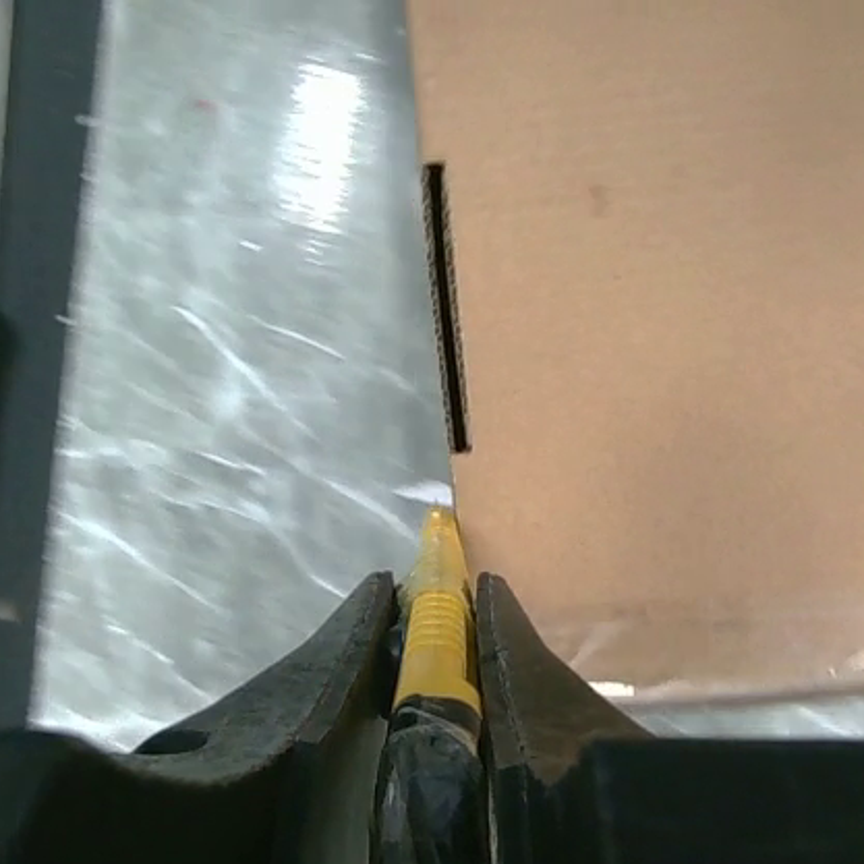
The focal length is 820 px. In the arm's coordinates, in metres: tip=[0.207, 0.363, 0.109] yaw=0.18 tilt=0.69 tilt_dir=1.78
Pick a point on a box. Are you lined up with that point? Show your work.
Box: pixel (771, 253)
Spot straight below the gripper: (433, 593)
Error right in the picture ~ 0.080 m
Error up in the picture ~ 0.067 m
Picture right, in the arm's axes = (cos(yaw), sin(yaw)) = (cos(0.18), sin(0.18)) = (0.984, 0.179)
Picture up, in the arm's axes = (-sin(yaw), cos(yaw)) = (-0.179, 0.984)
Move = error right * picture right + error up * picture up = 0.080 * (0.984, 0.179) + 0.067 * (-0.179, 0.984) = (0.067, 0.080) m
Target = tip + move = (0.207, 0.363) + (0.067, 0.080) = (0.274, 0.443) m
Distance to move = sqrt(0.067**2 + 0.080**2) = 0.104 m
Lined up (within 0.02 m)? 0.104 >= 0.02, so no
